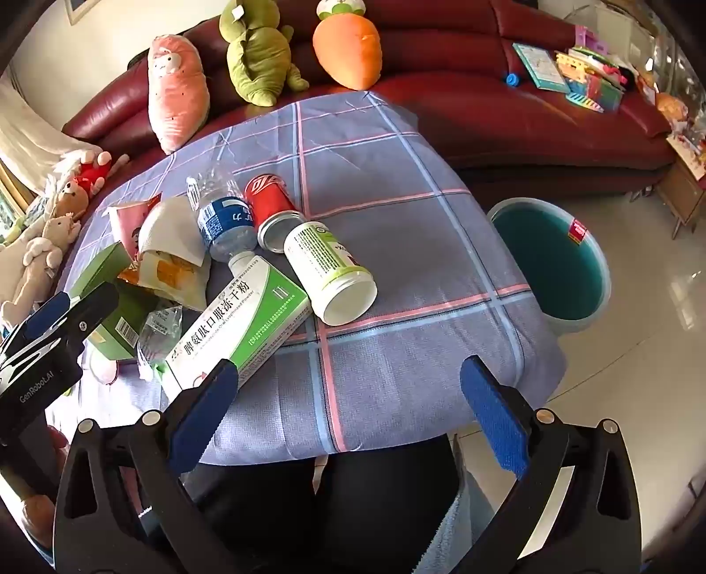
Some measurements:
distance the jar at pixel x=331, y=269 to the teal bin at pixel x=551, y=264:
0.453 meters.
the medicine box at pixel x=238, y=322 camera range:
0.218 meters.
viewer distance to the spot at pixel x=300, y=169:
0.377 meters.
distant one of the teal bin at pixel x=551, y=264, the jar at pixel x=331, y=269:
The teal bin.
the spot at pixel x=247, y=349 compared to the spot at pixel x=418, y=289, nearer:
The spot at pixel x=247, y=349.
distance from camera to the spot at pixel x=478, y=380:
0.091 meters.
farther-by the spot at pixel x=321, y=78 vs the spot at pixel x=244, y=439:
0.586 meters.
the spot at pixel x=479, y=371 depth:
0.091 meters.
